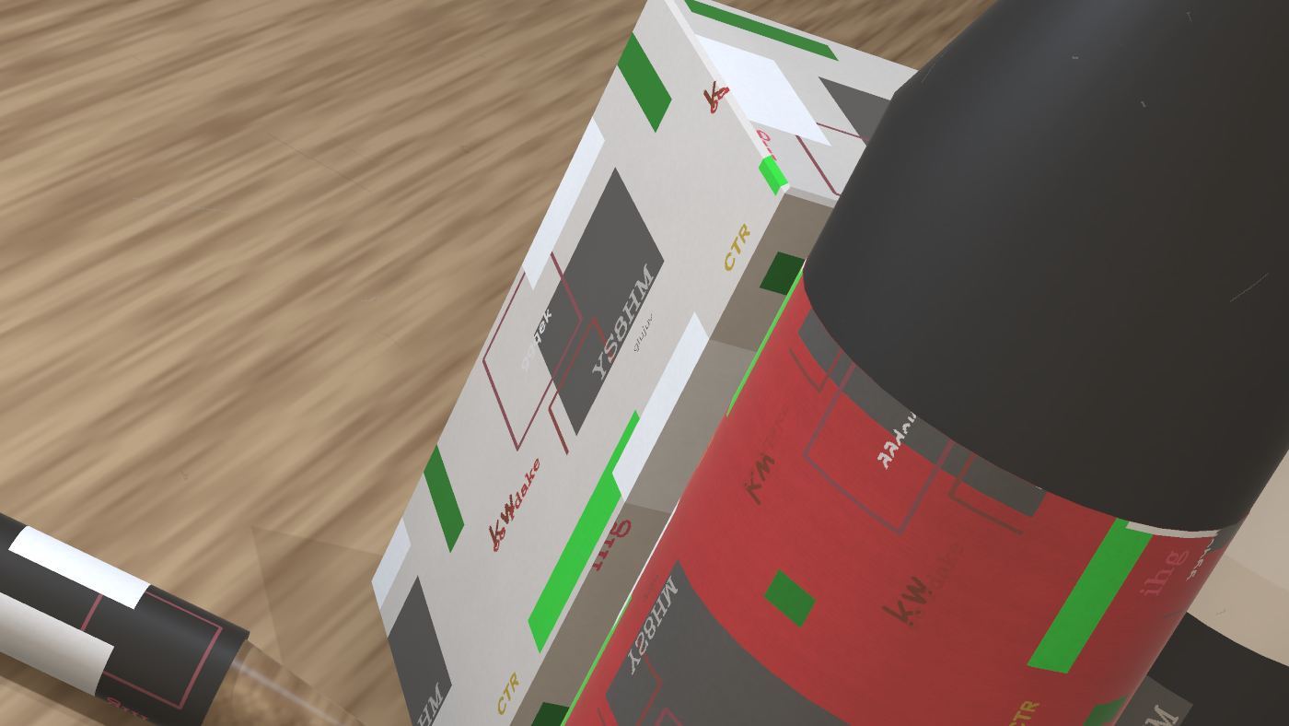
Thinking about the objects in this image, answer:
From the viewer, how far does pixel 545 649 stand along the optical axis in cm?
36.9

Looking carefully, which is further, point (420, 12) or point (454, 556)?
point (420, 12)

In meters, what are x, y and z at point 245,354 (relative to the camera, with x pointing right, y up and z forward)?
(-0.073, 0.002, 0.485)

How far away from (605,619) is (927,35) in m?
0.536

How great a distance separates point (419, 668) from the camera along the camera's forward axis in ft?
1.339

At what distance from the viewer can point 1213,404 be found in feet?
0.934

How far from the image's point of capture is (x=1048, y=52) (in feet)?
0.933

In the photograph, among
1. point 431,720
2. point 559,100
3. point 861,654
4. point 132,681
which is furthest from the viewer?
point 559,100

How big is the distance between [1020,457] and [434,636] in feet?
0.471

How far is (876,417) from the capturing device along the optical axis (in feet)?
0.960

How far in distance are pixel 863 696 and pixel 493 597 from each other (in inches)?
3.98

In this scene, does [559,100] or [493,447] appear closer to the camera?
[493,447]

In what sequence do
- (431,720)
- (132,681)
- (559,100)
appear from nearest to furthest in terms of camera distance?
(132,681) < (431,720) < (559,100)

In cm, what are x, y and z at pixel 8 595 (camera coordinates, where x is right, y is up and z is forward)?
(-8.9, -3.2, 36.8)

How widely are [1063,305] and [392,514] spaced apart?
0.202 meters

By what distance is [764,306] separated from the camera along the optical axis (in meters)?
0.346

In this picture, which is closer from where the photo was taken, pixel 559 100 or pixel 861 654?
pixel 861 654

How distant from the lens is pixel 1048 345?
28.2cm

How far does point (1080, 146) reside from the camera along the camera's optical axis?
11.00 inches

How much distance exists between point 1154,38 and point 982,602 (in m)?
0.065

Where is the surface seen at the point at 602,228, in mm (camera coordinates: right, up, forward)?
(-6, 20, 386)

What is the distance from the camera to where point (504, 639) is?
0.382m

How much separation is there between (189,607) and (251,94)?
0.234 metres
